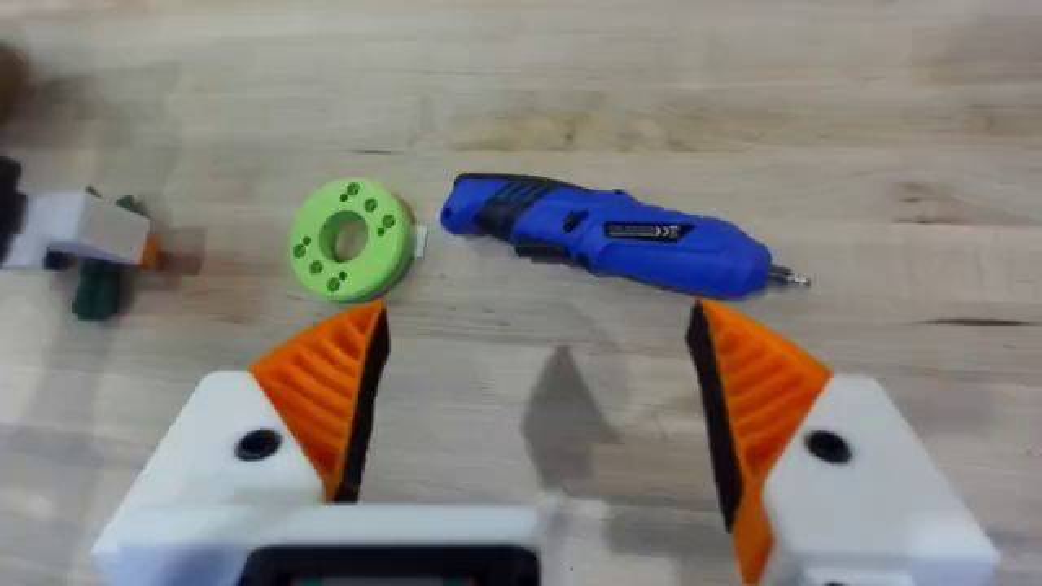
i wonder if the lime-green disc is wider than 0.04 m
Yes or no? Yes.
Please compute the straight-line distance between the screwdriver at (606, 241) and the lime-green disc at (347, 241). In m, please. 0.200
